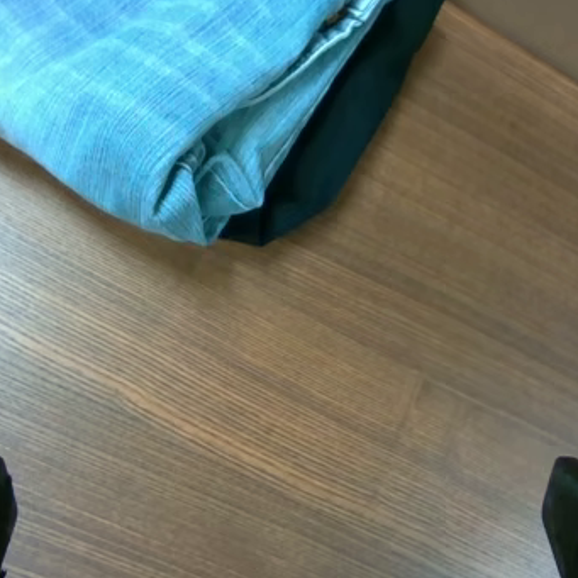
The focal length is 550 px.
In the wrist camera image, what side-to-side and up-down translation aligns the tool tip with the blue fabric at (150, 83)? Use a full sentence. Lining the jaws up with the blue fabric requires a translation of 6.0 cm to the left and 4.7 cm up.
How far would my fingertips travel in a straight line to get to the black garment at (307, 182)? Use a full sentence. Distance from the claw tips to the black garment at (307, 182) is estimated at 25.8 cm.
Tell me whether the jaws would still fall short of the blue fabric once pushed 40 cm along their axis. no
